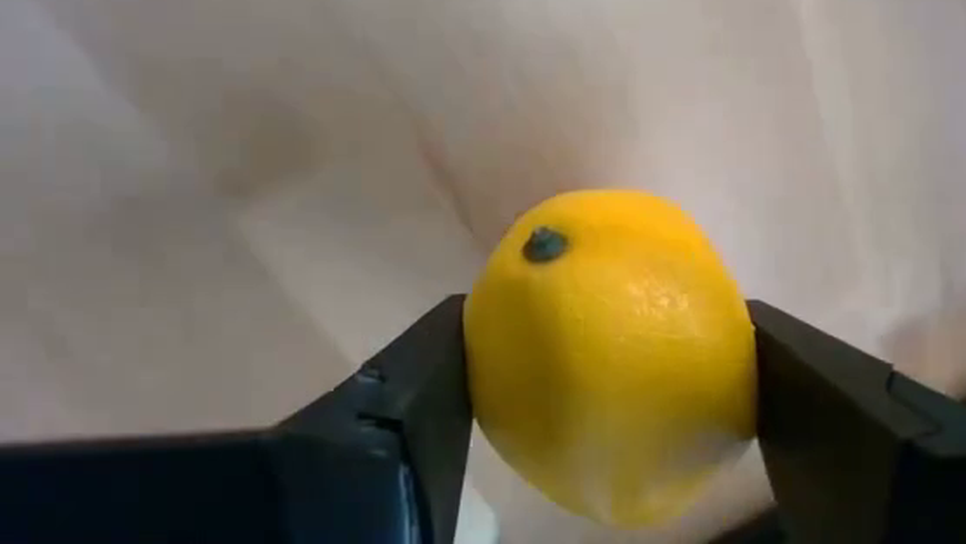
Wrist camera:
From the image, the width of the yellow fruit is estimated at 0.048 meters.
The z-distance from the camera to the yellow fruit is 0.078 meters.
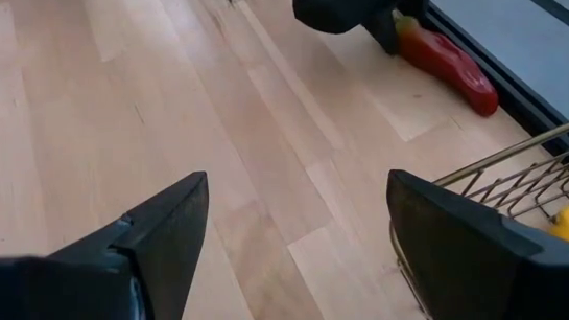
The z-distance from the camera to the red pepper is 0.326 meters.
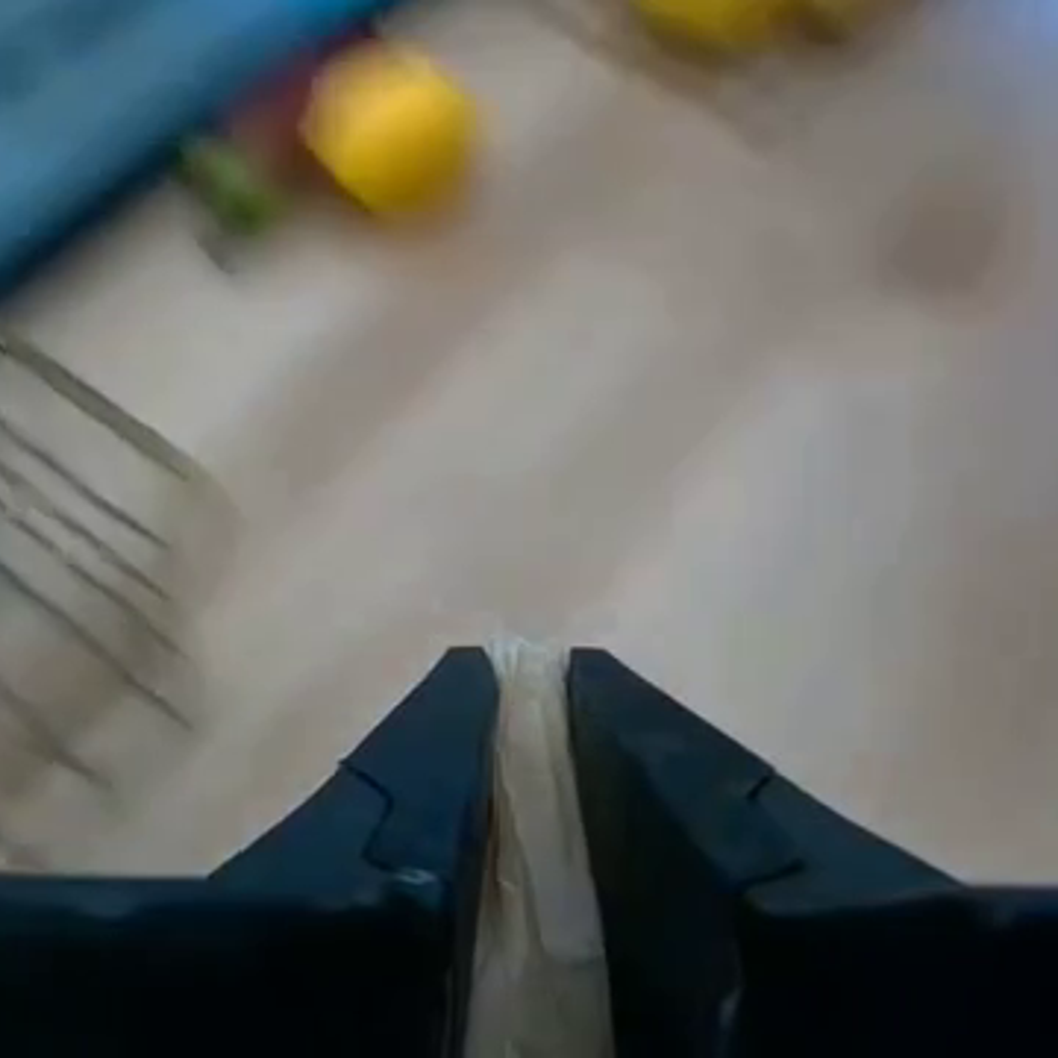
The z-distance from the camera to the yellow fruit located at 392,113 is 0.361 meters.
